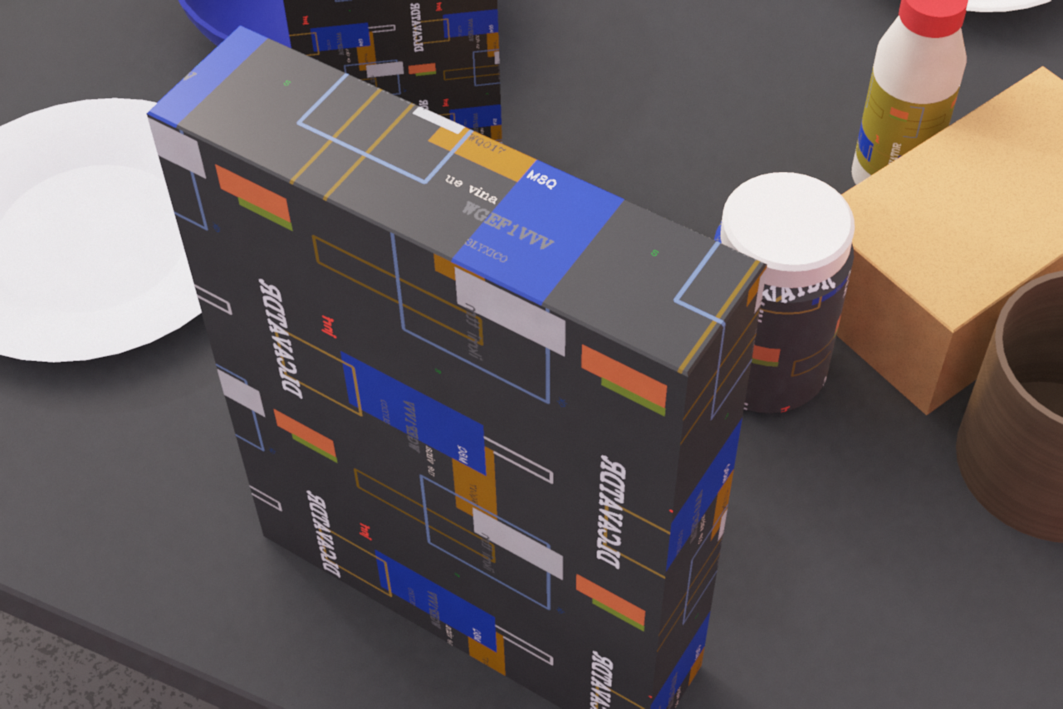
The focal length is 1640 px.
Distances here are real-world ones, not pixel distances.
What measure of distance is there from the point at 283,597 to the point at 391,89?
0.771ft

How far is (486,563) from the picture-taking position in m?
0.620

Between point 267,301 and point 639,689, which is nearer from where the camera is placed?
point 267,301

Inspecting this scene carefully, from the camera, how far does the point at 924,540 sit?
0.728 m

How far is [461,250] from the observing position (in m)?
0.484

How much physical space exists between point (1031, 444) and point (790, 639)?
0.130m

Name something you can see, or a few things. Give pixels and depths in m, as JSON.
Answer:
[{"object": "bottle", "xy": [911, 83], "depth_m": 0.780}, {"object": "box", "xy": [955, 240], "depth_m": 0.747}]

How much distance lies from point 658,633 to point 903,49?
1.107 ft

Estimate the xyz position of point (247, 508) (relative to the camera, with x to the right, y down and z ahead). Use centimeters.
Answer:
(-12.8, 7.0, 74.1)

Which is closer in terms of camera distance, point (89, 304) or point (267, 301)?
point (267, 301)

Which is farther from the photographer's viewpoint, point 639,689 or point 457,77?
point 457,77

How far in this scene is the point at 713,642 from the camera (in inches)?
27.53

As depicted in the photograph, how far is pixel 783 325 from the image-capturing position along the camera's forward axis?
2.325 feet

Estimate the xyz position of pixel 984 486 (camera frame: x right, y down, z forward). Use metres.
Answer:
(0.201, 0.059, 0.729)

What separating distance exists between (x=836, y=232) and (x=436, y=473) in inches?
8.48

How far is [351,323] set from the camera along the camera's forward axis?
21.39 inches

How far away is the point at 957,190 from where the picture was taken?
765mm

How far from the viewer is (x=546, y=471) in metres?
0.541
